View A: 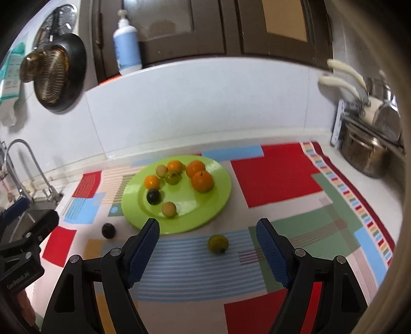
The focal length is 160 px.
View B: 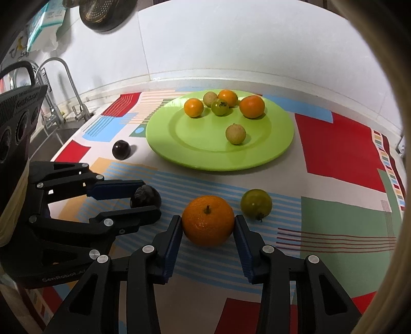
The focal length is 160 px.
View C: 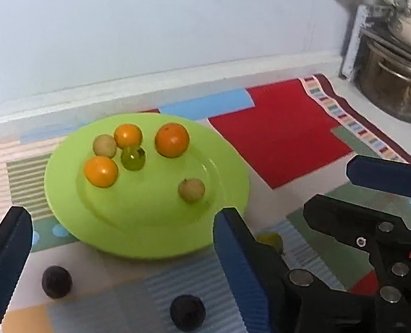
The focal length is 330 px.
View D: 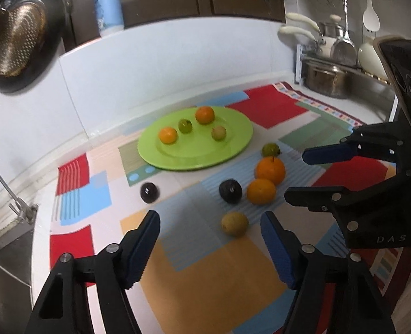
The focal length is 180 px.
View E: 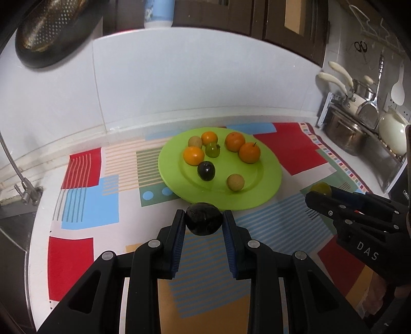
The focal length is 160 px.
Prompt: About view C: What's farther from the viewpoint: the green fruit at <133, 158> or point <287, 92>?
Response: Point <287, 92>, I'd say.

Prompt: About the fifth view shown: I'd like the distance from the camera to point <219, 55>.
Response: 257 millimetres, roughly.

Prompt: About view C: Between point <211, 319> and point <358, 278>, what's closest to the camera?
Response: Point <211, 319>, by the look of it.

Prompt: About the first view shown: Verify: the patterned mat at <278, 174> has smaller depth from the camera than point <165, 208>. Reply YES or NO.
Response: NO

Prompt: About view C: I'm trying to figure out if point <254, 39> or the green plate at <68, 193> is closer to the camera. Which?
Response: The closer one is the green plate at <68, 193>.

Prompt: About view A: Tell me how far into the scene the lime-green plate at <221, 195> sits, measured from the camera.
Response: I'd estimate 268 millimetres.

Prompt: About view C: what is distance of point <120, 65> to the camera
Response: Maybe 394 millimetres.

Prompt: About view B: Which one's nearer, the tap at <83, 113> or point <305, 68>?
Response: That would be point <305, 68>.

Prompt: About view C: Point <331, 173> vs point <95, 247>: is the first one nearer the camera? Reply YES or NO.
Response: NO

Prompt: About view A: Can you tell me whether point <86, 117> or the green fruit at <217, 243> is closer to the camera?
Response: The green fruit at <217, 243>, it seems.

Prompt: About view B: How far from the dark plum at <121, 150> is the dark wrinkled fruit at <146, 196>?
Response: Close to 108 millimetres.

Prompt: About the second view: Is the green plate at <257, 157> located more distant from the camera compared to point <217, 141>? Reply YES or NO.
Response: NO

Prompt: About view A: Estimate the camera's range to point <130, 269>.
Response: Roughly 61 millimetres.

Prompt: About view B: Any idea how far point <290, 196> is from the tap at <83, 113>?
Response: My estimate is 542 millimetres.

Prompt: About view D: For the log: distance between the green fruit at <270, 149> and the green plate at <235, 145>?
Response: That's roughly 57 millimetres.

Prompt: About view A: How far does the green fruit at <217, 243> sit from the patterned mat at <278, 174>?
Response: Somewhere around 209 millimetres.

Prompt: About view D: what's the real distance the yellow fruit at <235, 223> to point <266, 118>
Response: 281 millimetres or so.

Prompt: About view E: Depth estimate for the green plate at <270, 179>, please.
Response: Approximately 244 millimetres.

